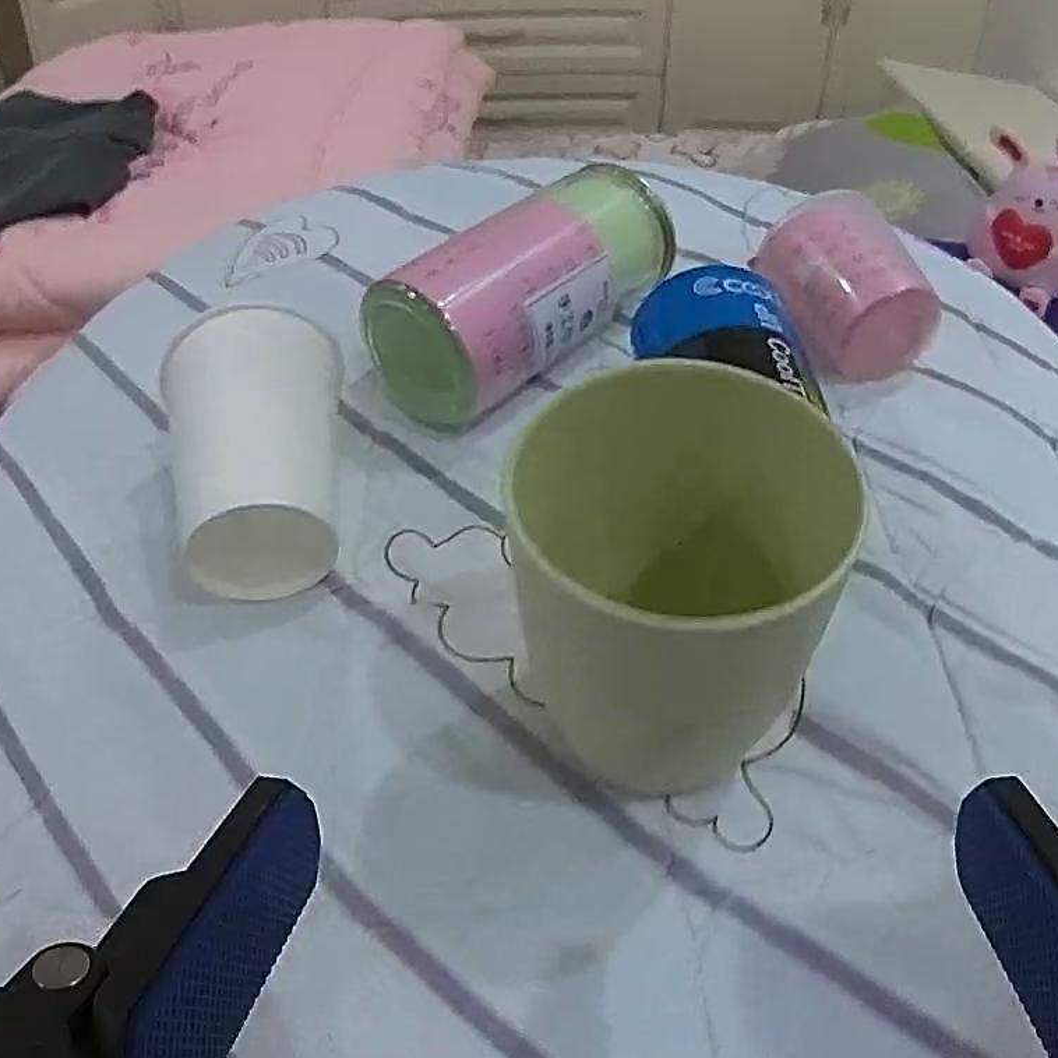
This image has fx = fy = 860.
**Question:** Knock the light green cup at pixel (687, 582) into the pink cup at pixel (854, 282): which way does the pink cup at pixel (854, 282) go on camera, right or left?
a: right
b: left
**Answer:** a: right

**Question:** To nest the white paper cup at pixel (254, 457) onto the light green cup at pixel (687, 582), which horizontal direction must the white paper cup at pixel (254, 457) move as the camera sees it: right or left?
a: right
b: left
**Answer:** a: right

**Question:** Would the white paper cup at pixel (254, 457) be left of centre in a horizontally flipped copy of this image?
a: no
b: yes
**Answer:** a: no

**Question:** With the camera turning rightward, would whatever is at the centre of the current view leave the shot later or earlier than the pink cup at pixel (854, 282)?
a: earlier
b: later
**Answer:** a: earlier

